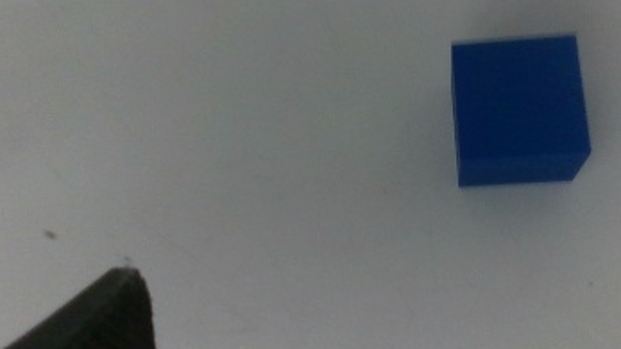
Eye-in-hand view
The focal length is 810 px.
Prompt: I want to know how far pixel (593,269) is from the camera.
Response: About 33.4 cm.

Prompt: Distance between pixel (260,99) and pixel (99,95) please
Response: About 8.0 cm.

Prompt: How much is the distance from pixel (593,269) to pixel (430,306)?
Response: About 6.9 cm.

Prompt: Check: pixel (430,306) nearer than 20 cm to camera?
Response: No.

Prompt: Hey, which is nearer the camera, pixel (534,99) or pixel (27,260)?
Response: Pixel (534,99).

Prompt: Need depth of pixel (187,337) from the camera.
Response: About 35.6 cm.

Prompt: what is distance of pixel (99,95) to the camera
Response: About 39.3 cm.

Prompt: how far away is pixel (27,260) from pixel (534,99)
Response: About 23.5 cm.

